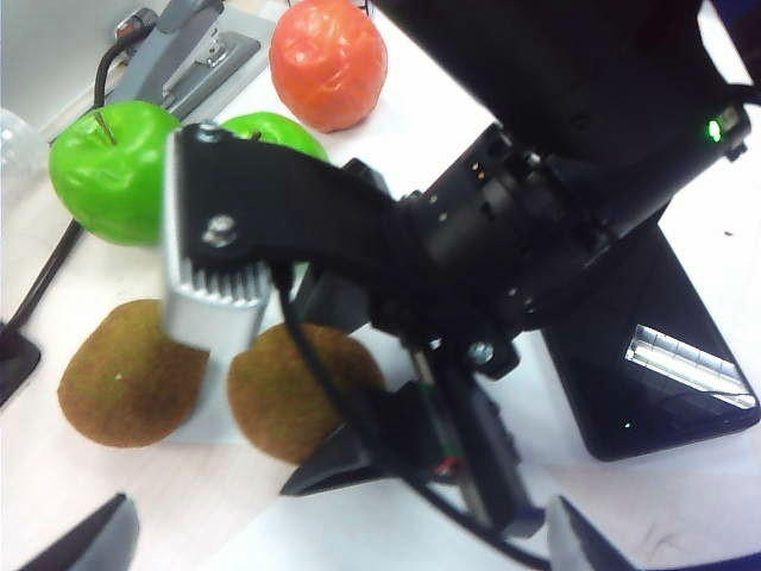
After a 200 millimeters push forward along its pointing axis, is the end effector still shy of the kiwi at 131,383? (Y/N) N.
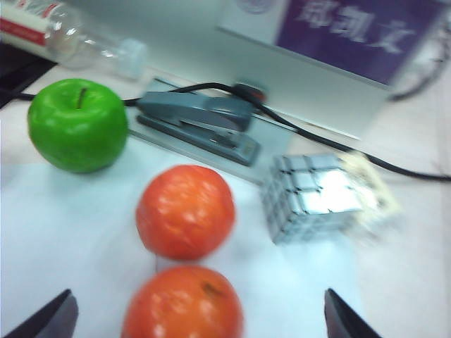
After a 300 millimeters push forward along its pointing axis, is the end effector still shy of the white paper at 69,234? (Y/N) N.
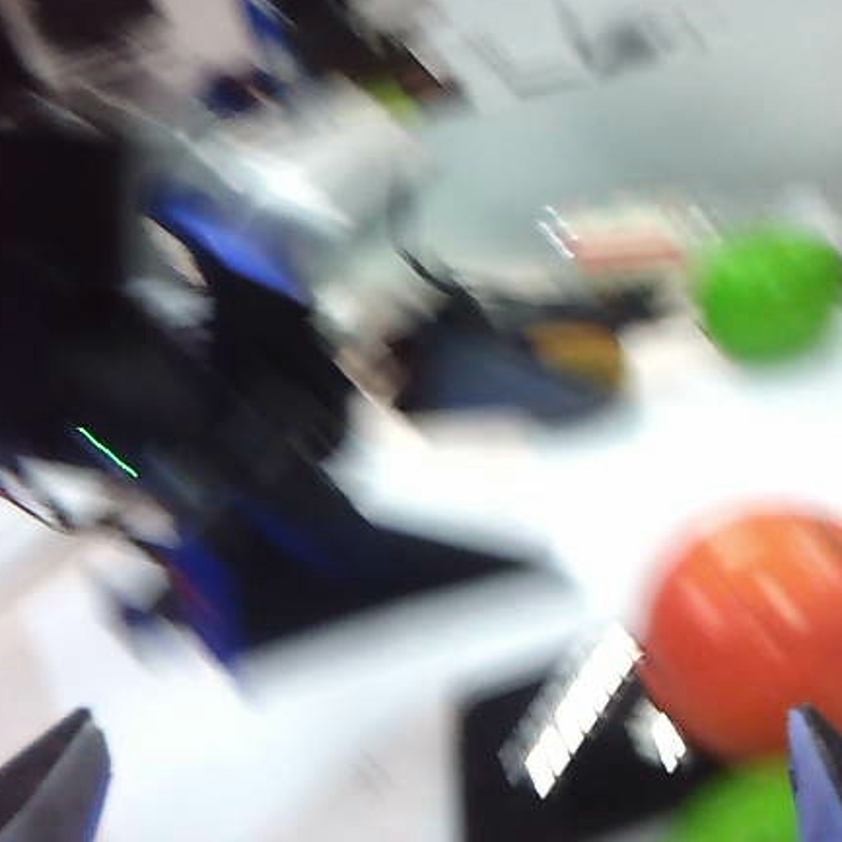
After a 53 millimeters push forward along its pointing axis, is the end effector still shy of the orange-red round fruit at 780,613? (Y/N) Y.
